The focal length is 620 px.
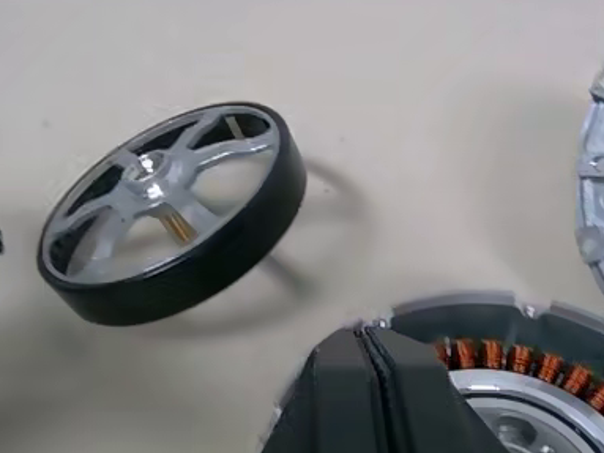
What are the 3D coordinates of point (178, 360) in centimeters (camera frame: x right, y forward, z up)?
(-3.4, 17.2, -3.7)

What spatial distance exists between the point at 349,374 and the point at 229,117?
143 mm

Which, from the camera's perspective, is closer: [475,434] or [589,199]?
[475,434]

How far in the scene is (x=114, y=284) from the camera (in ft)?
0.50

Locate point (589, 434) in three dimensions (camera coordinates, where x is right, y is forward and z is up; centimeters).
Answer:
(5.7, 12.2, -4.1)

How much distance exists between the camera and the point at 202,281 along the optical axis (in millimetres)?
155

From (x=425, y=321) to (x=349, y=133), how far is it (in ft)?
0.36

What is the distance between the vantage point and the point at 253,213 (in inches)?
6.27

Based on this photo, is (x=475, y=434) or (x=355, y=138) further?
(x=355, y=138)

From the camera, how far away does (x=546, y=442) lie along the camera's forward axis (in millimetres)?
122

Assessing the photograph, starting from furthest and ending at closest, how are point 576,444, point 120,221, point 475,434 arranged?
point 120,221 > point 576,444 > point 475,434

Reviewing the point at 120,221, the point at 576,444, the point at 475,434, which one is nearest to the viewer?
the point at 475,434

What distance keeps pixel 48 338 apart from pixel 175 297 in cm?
5.4

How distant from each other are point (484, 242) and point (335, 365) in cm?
12.6

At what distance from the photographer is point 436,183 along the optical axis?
0.21m

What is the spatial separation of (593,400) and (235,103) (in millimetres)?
137

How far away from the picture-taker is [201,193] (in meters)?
0.19

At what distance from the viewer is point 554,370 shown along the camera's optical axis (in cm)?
13.6

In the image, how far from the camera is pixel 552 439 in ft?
0.40

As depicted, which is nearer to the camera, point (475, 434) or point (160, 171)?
point (475, 434)

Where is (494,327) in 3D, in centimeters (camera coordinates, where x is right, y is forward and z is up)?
(4.4, 14.4, -2.3)

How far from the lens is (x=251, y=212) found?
0.521 feet

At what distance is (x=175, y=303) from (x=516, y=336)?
0.268 feet
